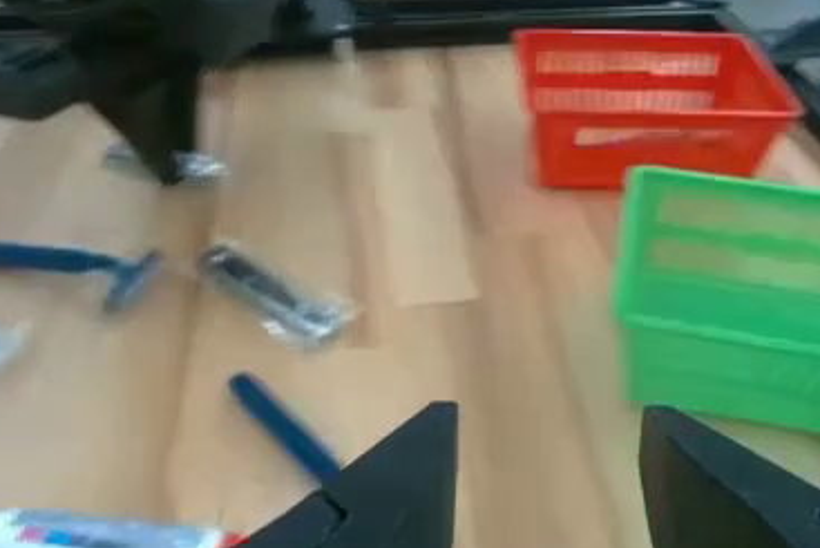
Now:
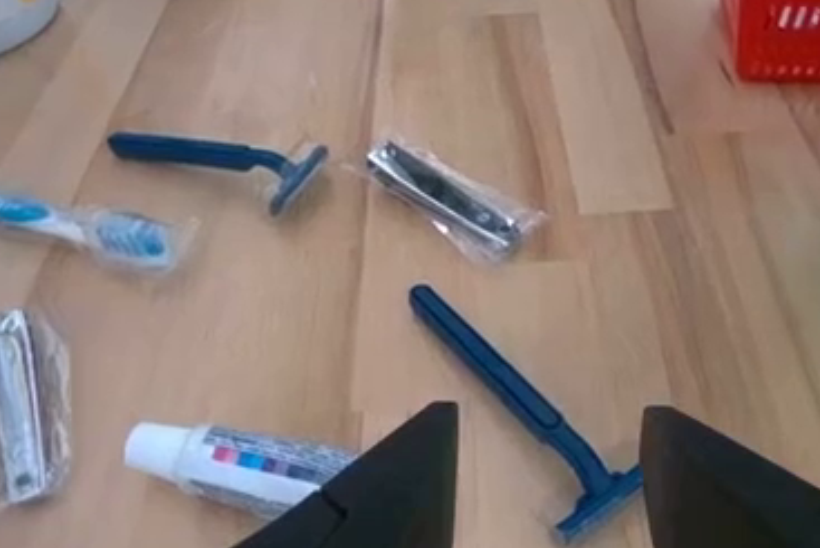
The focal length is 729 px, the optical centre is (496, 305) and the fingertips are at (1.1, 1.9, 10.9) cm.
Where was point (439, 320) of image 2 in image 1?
[255, 404]
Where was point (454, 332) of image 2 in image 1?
[268, 413]
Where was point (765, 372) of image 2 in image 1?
[545, 440]
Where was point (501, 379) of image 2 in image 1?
[306, 451]
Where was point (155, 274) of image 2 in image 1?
out of view
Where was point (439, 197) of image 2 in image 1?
[267, 294]
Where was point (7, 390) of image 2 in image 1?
out of view
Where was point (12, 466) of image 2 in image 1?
out of view
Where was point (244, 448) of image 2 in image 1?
[52, 528]
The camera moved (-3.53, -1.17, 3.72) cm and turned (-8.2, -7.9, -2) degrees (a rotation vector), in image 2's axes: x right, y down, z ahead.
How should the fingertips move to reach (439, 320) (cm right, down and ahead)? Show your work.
Match in image 1: (255, 404)
Lens distortion: small
Corrected for the turn = (255, 404) rotated by (8.2, 7.9, 2) degrees = (363, 291)
Parallax in x = 363 − 439 = -76 px
Pixels from centre = 363 − 496 = -133 px
Depth = (focal length × move right − pixels from centre × move ahead) ÷ parallax = (729 × (-3.53) − (-133) × 3.72) ÷ (-76) = (-2573.37 − (-494.76)) ÷ (-76) = -2078.61 ÷ (-76) = 27.4 cm
Right of the camera = (x − centre x) × depth ÷ focal length = (439 − 496) × 27.4 ÷ 729 = -2.1 cm
Down from the camera = (y − centre y) × depth ÷ focal length = (320 − 305) × 27.4 ÷ 729 = 0.6 cm
Offset = (right, down, depth) − fingertips = (-2.1, 0.6, 27.4) − (1.1, 1.9, 10.9) = (-3.2, -1.3, 16.5) cm
Would the fingertips close on that exact spot? no
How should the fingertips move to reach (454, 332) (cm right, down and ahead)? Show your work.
Match in image 1: (268, 413)
Lens distortion: small
Corrected for the turn = (268, 413) rotated by (8.2, 7.9, 2) degrees = (375, 300)
Parallax in x = 375 − 454 = -79 px
Pixels from centre = 375 − 496 = -121 px
Depth = (focal length × move right − pixels from centre × move ahead) ÷ parallax = (729 × (-3.53) − (-121) × 3.72) ÷ (-79) = (-2573.37 − (-450.12)) ÷ (-79) = -2123.25 ÷ (-79) = 26.9 cm
Right of the camera = (x − centre x) × depth ÷ focal length = (454 − 496) × 26.9 ÷ 729 = -1.5 cm
Down from the camera = (y − centre y) × depth ÷ focal length = (332 − 305) × 26.9 ÷ 729 = 1.0 cm
Offset = (right, down, depth) − fingertips = (-1.5, 1.0, 26.9) − (1.1, 1.9, 10.9) = (-2.6, -0.9, 16.0) cm
Would the fingertips close on that exact spot? no
